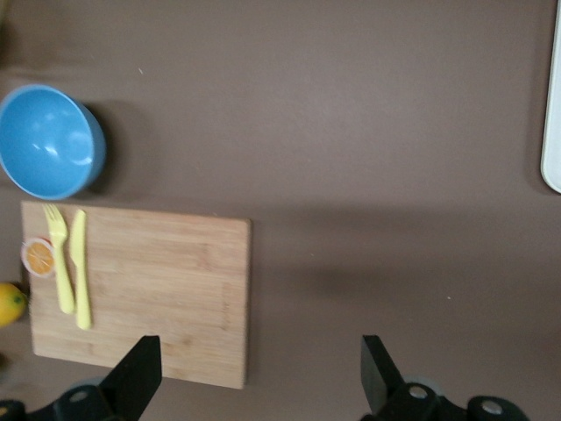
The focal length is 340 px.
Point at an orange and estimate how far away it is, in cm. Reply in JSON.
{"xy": [38, 259], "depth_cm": 48.2}
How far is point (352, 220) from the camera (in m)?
0.421
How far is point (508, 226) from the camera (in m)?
0.393
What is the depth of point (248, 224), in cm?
43.1
